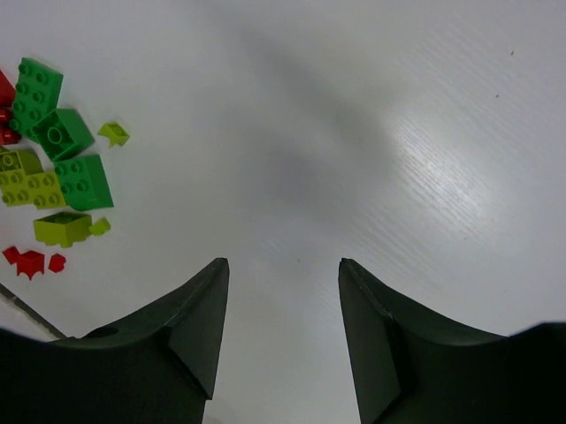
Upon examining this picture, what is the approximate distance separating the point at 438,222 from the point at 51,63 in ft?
1.104

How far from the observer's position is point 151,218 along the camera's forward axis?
1.003 feet

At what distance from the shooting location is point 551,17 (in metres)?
0.214

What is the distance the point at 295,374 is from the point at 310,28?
0.288 m

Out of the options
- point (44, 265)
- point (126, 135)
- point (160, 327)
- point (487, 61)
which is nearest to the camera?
point (160, 327)

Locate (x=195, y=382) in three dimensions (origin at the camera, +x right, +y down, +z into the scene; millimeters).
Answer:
(-25, 45, 93)

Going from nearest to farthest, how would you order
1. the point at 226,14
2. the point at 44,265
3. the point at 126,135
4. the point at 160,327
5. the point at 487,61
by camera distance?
the point at 160,327, the point at 487,61, the point at 226,14, the point at 126,135, the point at 44,265

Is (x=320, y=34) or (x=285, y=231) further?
(x=285, y=231)

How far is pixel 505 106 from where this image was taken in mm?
230

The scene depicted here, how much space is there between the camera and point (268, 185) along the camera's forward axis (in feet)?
0.908

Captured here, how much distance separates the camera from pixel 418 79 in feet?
0.776

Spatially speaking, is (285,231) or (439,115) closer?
(439,115)

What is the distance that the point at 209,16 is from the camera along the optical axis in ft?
0.828

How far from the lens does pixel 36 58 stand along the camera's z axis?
0.943 feet

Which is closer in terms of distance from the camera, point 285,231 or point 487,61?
point 487,61

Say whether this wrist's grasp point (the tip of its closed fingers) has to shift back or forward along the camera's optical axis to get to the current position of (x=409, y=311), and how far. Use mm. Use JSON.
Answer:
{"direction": "back", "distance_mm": 61}

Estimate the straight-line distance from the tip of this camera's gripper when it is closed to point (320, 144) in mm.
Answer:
137

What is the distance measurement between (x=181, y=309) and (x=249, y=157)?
0.646 ft

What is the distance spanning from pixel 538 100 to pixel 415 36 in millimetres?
91

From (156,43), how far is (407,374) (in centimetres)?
28.6

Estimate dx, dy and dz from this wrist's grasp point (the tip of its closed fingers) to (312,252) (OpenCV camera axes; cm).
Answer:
(2.2, 0.8, 13.5)

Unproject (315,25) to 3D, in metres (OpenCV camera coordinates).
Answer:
(0.018, -0.133, 0.240)

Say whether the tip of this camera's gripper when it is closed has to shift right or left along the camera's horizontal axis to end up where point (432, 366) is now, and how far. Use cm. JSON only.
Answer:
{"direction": "right", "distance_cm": 2.6}

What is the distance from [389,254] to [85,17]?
303 mm

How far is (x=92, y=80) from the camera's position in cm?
28.3

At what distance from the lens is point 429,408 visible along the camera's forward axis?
6.2 centimetres

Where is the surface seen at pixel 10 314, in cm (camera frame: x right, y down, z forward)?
(-29.3, 10.3, 36.0)
